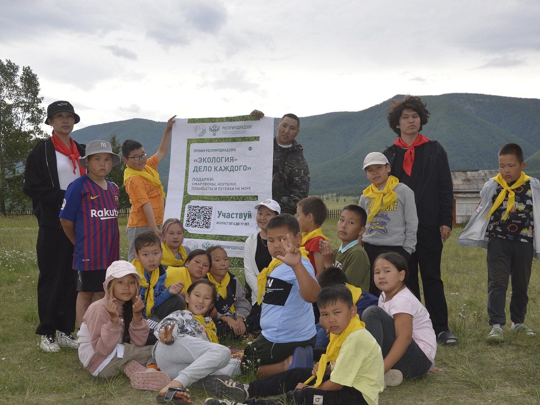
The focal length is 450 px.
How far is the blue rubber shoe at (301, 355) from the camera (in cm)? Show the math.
Edges: (289, 365), (313, 365)
Actual span across the view ≈ 19.6 cm
Span in pixels = 313 − 289 = 24 px
Distance from the camera = focal length × actual span ÷ span in pixels = 450 × 19.6 ÷ 24 = 367.5 cm
